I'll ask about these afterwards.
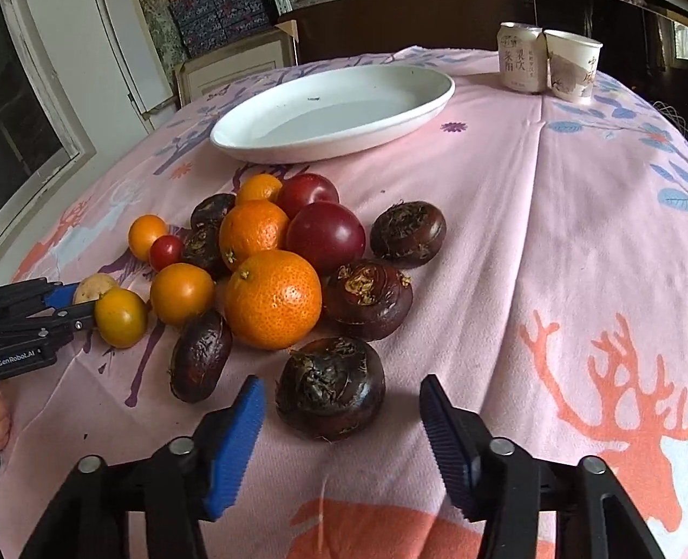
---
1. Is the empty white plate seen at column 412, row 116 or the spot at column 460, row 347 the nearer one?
The spot at column 460, row 347
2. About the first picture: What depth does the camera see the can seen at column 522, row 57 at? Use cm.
28.8 cm
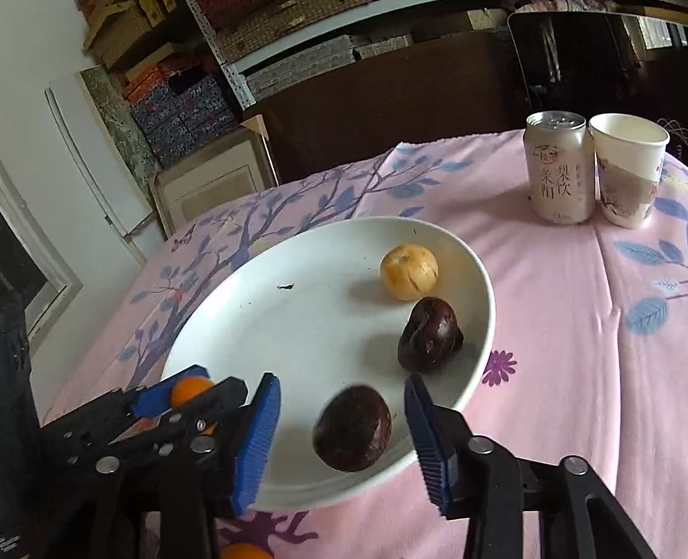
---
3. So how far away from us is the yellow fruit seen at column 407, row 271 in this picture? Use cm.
22.3 cm
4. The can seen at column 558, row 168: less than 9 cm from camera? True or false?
False
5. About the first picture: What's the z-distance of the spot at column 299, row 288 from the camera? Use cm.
13.9 cm
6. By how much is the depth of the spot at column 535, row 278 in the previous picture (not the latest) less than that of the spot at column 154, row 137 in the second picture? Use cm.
113.2 cm
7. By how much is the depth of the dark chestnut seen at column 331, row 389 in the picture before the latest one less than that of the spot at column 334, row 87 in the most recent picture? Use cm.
83.2 cm
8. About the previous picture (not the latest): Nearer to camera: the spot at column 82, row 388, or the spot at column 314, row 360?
The spot at column 314, row 360
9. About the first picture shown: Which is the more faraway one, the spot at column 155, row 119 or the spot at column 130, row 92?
The spot at column 155, row 119
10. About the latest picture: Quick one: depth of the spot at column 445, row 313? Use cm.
17.3 cm
